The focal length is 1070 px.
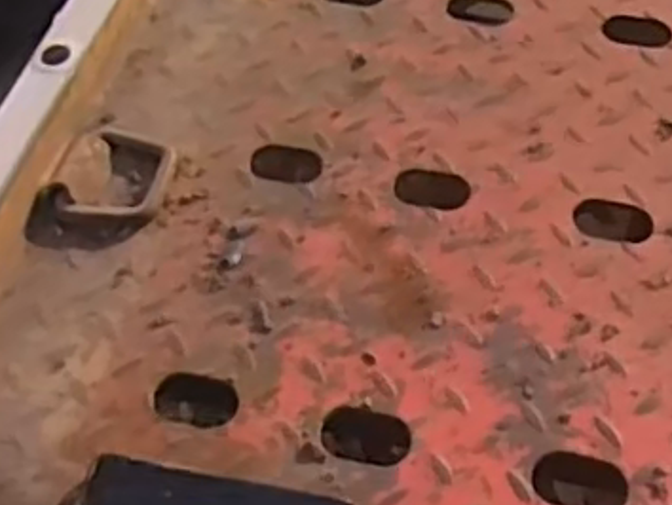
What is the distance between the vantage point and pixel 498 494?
635mm

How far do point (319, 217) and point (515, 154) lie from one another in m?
0.15

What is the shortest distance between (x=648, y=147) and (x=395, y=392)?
0.914 feet

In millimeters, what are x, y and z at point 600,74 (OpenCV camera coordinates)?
(209, -140, 834)

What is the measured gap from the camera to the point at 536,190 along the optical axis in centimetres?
76.6

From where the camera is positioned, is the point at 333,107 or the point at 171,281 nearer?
the point at 171,281

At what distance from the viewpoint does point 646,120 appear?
80.2 centimetres

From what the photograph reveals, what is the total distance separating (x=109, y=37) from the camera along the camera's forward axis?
0.83 metres

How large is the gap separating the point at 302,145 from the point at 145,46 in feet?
0.57

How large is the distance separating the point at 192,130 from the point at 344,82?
0.12 metres

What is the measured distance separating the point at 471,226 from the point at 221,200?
0.18 m

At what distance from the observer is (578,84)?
0.83 meters

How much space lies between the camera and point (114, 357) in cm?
70.2

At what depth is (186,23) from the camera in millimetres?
892

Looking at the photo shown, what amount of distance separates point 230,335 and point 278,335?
1.23 inches

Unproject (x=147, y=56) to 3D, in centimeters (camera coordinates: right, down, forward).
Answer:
(-15.4, -16.1, 86.9)

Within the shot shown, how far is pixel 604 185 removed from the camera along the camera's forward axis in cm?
76.7

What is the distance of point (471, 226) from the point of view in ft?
2.45

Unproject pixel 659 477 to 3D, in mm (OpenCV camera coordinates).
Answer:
(190, 131, 634)
